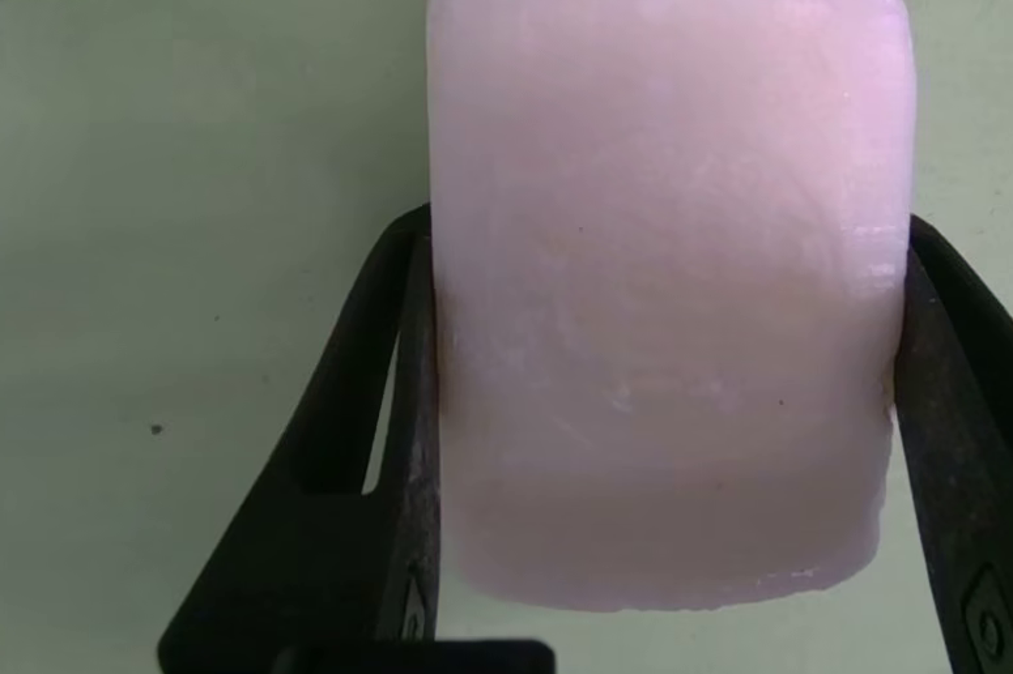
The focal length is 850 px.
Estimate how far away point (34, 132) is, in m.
0.123
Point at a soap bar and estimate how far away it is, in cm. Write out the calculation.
Pixel: (675, 71)
Edges: (434, 272), (903, 272)
Size in the image = 903 - 434 = 469 px
Physical size ~ 5.7 cm
Depth = focal length * physical size / size in the image = 850 * 5.7 / 469 = 10.3 cm
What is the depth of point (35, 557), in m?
0.132
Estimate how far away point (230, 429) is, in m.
0.133
